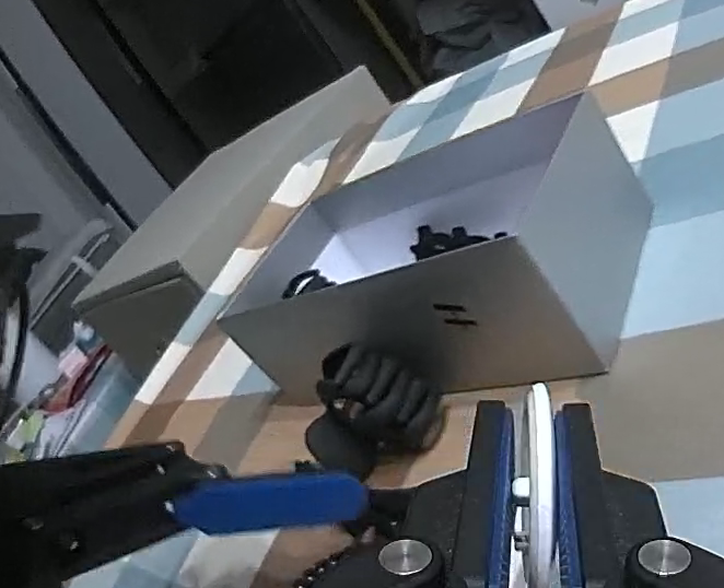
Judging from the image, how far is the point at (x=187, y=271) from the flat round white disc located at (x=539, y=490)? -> 57 centimeters
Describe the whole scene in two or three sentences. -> An open grey box with a few black objects inside stands on a table covered with a blue, brown and white checked cloth. More black objects lie in front of the box, and a black gripper with blue-lined jaws holds a thin white item seen edge-on. Another gripper arm with a blue pad reaches in from the left.
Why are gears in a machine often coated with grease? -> Grease reduces friction and wear between the gear teeth.
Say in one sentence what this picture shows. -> A gripper holds a thin white item near an open grey box and some black objects on a cloth-covered table.
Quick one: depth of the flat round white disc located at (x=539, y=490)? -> 10 centimeters
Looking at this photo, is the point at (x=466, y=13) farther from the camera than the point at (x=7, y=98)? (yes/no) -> no
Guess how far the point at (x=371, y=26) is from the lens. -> 221 centimeters
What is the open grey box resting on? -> A table with a checked cloth
